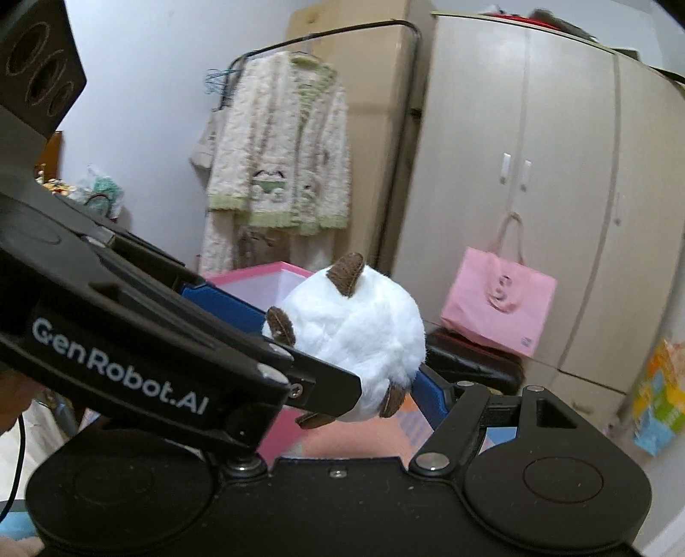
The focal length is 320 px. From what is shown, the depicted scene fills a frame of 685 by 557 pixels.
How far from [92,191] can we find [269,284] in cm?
99.6

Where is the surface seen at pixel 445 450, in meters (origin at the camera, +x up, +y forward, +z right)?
(-0.033, 0.061, 0.023)

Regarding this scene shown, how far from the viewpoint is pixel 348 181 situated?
115.6 centimetres

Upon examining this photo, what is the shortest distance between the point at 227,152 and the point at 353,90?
66.4cm

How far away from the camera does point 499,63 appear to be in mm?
763

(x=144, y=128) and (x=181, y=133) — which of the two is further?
(x=181, y=133)

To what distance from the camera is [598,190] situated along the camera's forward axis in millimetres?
715

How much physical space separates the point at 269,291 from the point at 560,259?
0.891 m

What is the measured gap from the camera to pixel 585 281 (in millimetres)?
801

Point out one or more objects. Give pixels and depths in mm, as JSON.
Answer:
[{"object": "fluffy robe", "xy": [274, 162], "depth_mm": 946}, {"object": "toy", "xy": [355, 339], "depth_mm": 128}]

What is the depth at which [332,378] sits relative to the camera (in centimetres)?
10.3

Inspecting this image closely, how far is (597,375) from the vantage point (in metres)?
0.821

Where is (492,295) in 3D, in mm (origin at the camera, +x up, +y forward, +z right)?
(7, 876, 464)

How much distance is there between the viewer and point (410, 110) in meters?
1.181

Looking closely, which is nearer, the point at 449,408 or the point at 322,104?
the point at 449,408

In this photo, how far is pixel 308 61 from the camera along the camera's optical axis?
898mm

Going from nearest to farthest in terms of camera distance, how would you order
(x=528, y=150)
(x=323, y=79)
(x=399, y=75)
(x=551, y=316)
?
(x=528, y=150), (x=551, y=316), (x=323, y=79), (x=399, y=75)

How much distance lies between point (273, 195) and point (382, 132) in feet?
1.721
